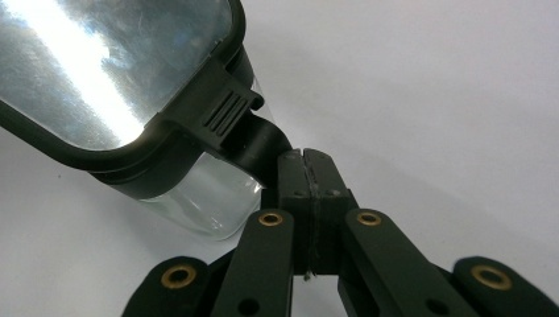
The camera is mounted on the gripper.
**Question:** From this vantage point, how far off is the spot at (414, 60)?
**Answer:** Roughly 7.5 inches.

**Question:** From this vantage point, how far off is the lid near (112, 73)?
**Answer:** Roughly 3.6 inches.

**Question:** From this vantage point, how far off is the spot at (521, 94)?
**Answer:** Roughly 6.3 inches.

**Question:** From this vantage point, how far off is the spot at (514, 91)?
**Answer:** Roughly 6.3 inches.

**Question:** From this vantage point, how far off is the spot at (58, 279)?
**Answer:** Roughly 6.9 inches.

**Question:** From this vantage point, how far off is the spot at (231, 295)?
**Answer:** Roughly 1.9 inches.

